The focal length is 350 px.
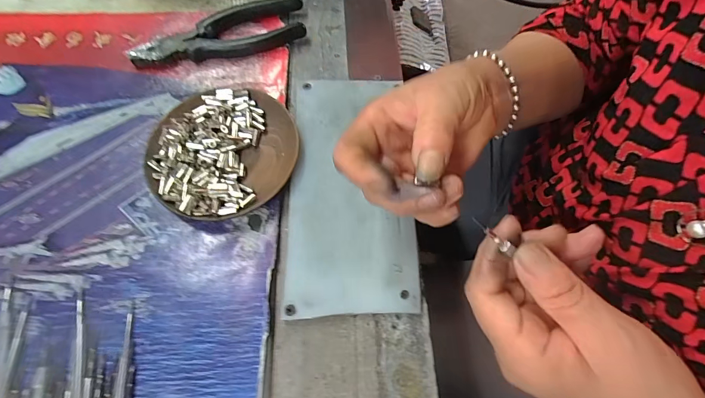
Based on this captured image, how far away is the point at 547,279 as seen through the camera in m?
0.173

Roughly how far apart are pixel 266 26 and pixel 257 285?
26.0 centimetres

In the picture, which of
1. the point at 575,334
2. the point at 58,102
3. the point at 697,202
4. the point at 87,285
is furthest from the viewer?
the point at 58,102

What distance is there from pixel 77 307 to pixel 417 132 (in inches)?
9.93

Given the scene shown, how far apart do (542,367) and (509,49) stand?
0.830ft

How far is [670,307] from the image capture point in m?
0.215

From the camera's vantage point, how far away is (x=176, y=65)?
0.324 meters

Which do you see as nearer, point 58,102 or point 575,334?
point 575,334

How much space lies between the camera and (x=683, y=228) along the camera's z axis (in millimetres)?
214

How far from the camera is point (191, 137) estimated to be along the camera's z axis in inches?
10.78

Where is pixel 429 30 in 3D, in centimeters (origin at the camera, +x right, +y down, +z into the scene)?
(24.8, -54.5, 114.7)

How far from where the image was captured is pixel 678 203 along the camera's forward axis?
8.39 inches

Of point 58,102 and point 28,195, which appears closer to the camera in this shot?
point 28,195

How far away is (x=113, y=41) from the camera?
1.097 feet

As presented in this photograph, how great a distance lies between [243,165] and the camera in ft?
0.914

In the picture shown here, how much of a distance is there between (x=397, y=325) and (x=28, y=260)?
0.873 feet

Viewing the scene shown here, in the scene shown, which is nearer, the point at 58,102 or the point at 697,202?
the point at 697,202

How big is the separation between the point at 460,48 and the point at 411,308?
1223 mm

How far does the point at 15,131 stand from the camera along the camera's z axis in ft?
0.947

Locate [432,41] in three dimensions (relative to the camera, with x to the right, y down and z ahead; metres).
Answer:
(0.253, -0.498, 1.119)

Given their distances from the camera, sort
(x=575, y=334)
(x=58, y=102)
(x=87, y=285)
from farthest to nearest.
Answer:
(x=58, y=102), (x=87, y=285), (x=575, y=334)

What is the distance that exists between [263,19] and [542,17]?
264mm

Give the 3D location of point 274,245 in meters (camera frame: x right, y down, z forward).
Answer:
(-0.057, 0.034, 0.257)
